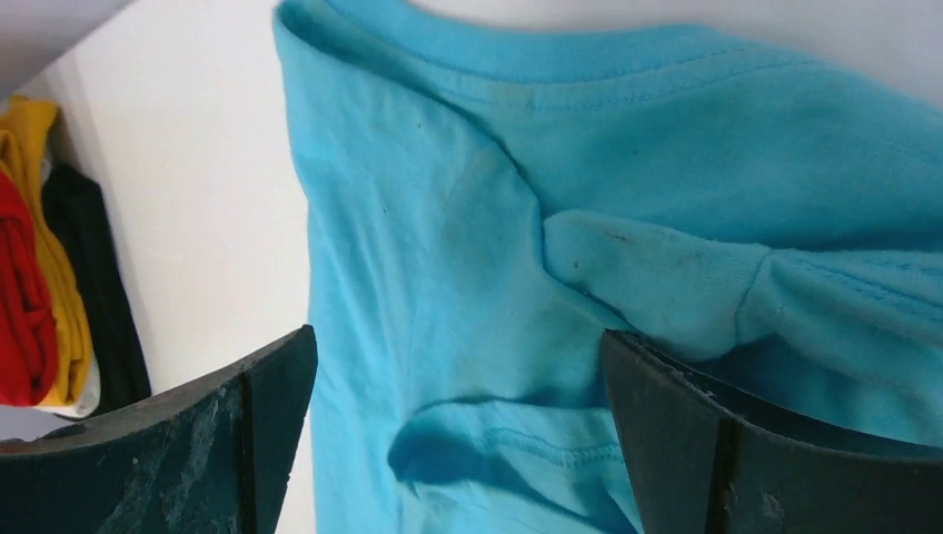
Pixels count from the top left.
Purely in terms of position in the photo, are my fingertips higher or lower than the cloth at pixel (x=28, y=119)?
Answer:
lower
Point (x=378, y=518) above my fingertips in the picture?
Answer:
nope
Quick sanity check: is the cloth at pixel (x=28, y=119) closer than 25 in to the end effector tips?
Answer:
yep
